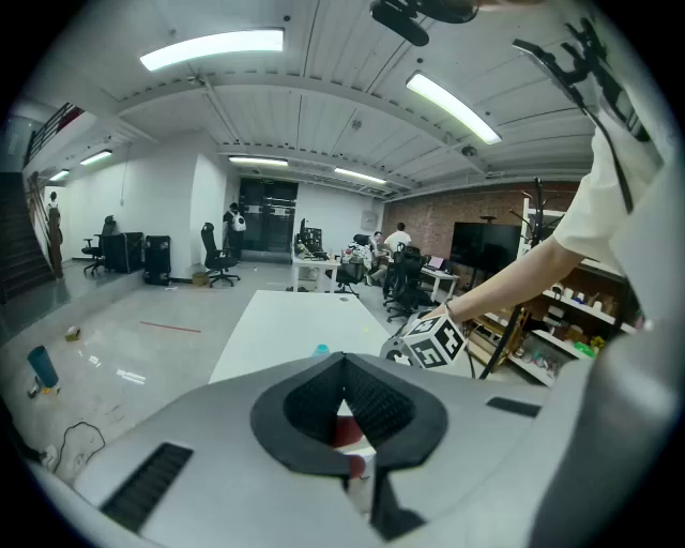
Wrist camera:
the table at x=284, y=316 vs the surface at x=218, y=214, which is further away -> The surface at x=218, y=214.
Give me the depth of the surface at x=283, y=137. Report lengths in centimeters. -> 263.8 cm.
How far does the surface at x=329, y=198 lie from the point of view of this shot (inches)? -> 206.3 in.
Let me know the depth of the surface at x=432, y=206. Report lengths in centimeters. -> 366.6 cm.
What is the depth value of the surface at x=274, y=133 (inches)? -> 97.1 in.
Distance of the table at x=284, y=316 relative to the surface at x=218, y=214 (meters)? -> 4.287 m.
